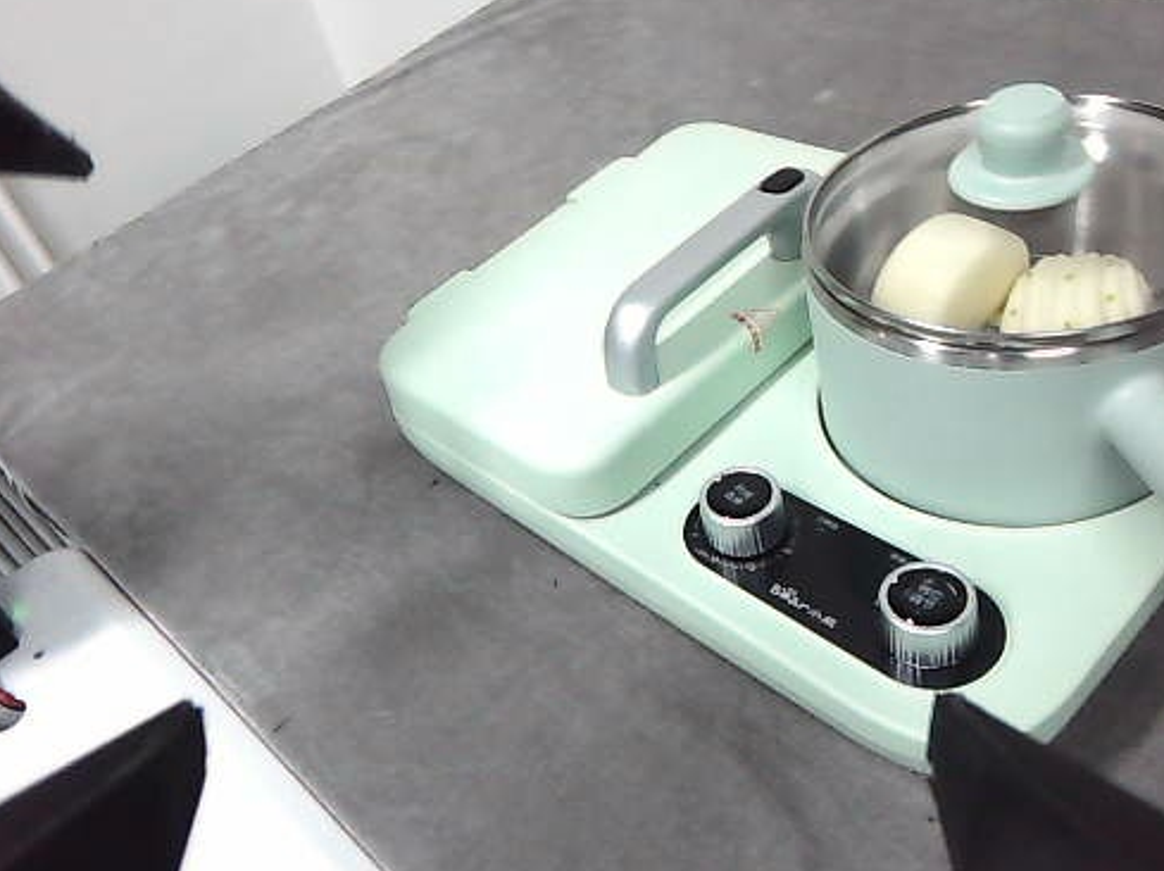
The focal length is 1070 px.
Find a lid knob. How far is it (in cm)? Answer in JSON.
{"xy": [1027, 158], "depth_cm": 36.7}
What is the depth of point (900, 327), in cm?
37.0
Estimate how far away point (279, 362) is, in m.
0.70
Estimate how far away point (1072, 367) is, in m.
0.35
